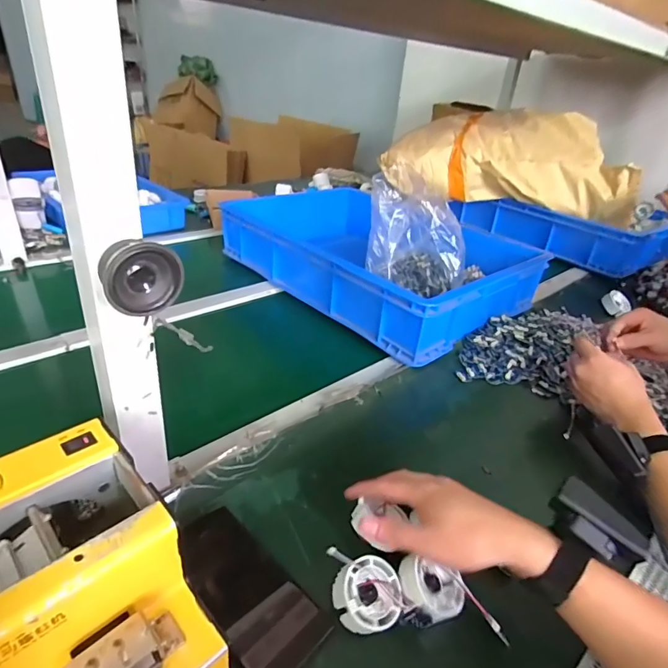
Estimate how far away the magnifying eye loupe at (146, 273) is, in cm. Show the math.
Endpoints: (99, 278), (184, 278)
Actual size ≈ 6.2 cm
Apparent size = 184 - 99 = 85 px
Focal length ≈ 440 px
Distance = focal length · actual size / apparent size = 440 · 6.2 / 85 = 32.1 cm
